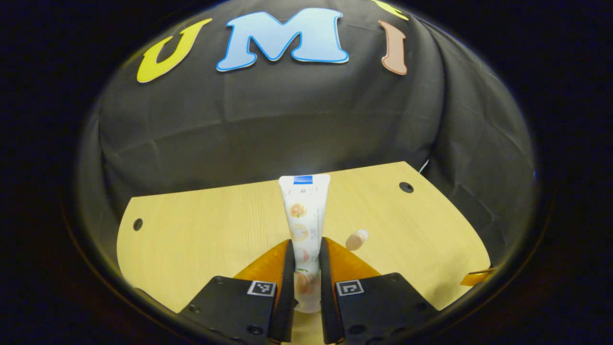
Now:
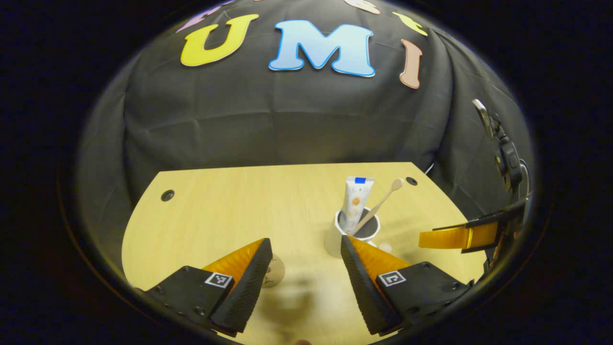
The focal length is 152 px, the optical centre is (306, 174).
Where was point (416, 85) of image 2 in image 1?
[403, 71]
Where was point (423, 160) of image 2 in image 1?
[417, 158]
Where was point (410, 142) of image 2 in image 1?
[401, 138]
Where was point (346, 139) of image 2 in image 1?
[321, 143]
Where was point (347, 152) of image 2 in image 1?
[324, 159]
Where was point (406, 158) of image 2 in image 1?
[398, 157]
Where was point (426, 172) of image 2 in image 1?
[420, 171]
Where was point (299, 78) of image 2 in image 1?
[252, 76]
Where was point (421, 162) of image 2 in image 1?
[415, 160]
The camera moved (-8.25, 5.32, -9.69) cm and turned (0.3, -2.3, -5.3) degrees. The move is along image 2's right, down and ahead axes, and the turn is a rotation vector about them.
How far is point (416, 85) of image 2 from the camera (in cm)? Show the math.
Same point in image 1: (403, 71)
Lens distortion: too large to triangulate
Depth ≈ 45.4 cm
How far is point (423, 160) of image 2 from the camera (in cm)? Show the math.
Same point in image 1: (417, 158)
Lens distortion: too large to triangulate
Depth ≈ 73.3 cm
